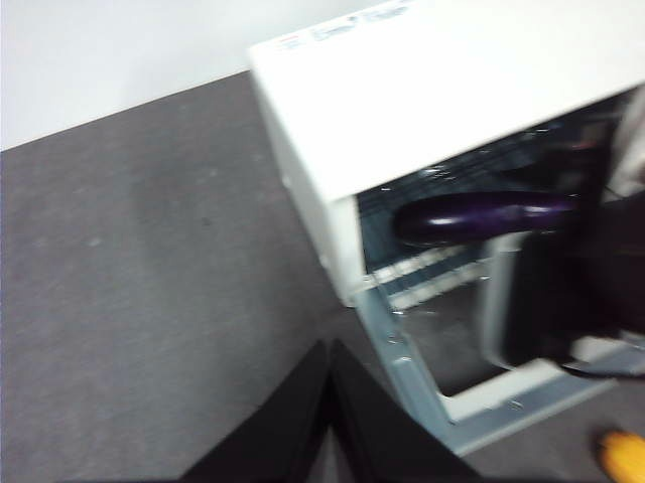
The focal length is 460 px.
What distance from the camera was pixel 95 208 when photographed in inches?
24.33

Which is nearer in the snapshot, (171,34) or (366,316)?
(366,316)

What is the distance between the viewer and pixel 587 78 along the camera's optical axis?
35.1 cm

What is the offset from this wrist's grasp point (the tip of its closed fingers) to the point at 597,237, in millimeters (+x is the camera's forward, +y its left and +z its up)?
(86, -120, 32)

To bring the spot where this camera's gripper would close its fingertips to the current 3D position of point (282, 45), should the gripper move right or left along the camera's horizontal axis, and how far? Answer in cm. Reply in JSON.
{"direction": "left", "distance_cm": 4.5}

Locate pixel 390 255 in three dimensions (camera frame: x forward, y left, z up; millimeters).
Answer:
(487, -64, -14)

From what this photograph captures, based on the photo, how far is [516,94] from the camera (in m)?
0.350

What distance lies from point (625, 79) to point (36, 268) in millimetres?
647

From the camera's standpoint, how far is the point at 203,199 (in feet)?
1.992

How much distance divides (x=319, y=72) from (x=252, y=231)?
0.770ft

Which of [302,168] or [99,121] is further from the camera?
[99,121]

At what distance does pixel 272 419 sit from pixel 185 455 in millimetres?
403

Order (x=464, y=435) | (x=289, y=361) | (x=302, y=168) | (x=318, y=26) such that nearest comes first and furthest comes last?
(x=302, y=168), (x=464, y=435), (x=318, y=26), (x=289, y=361)

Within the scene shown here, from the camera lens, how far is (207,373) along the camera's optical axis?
470 mm

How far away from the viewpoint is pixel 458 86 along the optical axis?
1.192 feet

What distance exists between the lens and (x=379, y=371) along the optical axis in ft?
1.492

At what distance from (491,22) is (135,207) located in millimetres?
474

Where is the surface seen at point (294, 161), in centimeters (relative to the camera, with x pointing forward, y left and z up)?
(38.0, 2.9, 6.7)

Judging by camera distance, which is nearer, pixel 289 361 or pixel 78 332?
pixel 289 361

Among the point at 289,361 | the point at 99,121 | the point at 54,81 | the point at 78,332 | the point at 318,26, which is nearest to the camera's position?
the point at 318,26

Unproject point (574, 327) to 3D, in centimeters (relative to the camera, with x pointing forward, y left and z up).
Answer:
(22.6, -12.0, -4.2)

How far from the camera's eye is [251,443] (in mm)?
75

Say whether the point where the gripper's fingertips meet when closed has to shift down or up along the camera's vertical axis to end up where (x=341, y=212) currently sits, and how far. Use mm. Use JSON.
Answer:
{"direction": "up", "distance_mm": 51}

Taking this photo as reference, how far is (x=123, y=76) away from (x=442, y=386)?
0.621m

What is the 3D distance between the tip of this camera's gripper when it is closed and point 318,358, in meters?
0.017

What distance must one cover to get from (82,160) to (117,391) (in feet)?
1.219

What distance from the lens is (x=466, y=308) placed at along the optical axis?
48.3cm
